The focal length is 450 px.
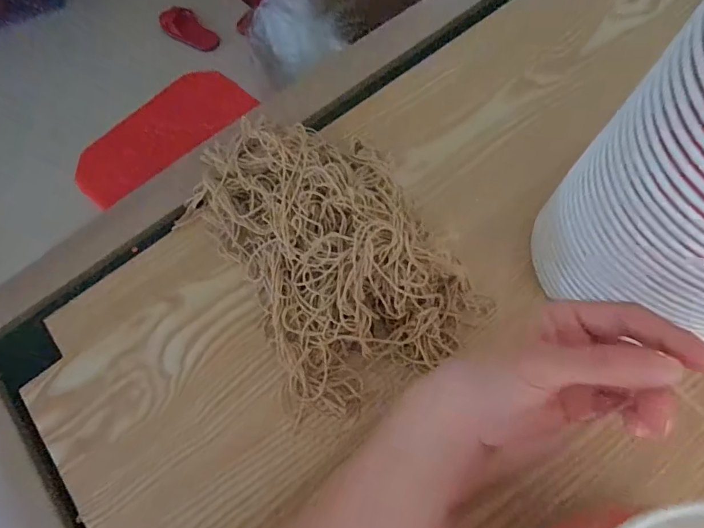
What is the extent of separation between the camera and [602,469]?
1.101ft

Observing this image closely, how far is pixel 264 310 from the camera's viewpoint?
14.70 inches

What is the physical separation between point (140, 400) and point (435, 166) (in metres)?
0.331

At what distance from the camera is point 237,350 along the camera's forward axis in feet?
1.207

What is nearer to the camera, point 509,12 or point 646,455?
point 646,455

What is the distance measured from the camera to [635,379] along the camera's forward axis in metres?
0.207

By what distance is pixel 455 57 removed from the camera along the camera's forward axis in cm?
48.2

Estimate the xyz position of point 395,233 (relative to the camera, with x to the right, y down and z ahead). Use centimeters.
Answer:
(3.1, -2.2, 33.0)

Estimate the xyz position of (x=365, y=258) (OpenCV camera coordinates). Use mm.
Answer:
(10, -4, 333)

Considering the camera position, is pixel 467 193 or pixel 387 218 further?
pixel 467 193

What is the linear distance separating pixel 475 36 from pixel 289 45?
0.416m

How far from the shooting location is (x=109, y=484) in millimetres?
334

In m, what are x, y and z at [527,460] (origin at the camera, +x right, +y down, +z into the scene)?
(0.127, 0.143, 0.335)

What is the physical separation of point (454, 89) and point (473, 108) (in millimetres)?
28

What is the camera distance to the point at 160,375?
358 mm

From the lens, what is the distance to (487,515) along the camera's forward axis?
324mm

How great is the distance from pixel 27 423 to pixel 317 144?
0.332 meters

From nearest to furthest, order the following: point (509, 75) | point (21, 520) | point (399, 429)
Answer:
1. point (399, 429)
2. point (21, 520)
3. point (509, 75)

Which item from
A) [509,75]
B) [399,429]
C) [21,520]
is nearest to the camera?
[399,429]

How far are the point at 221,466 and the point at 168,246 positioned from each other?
19.1cm

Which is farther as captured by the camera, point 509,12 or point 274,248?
point 509,12

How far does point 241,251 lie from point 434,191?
185 millimetres

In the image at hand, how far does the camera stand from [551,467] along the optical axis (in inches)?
13.22
